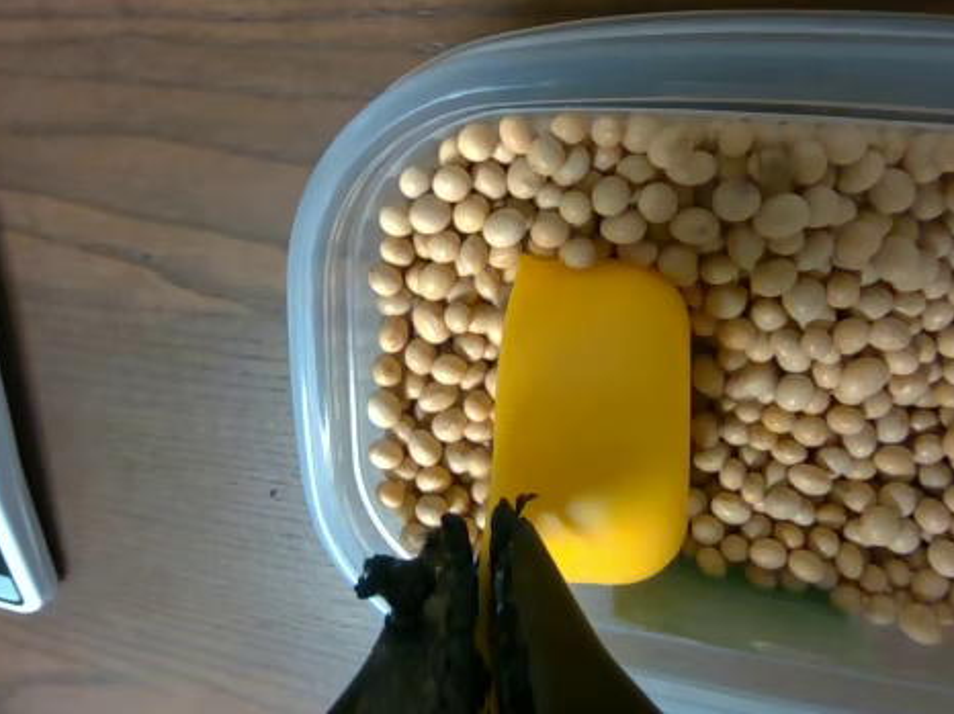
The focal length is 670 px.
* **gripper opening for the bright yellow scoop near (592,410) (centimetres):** 3
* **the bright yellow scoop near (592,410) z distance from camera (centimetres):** 11
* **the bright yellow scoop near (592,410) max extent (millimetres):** 57
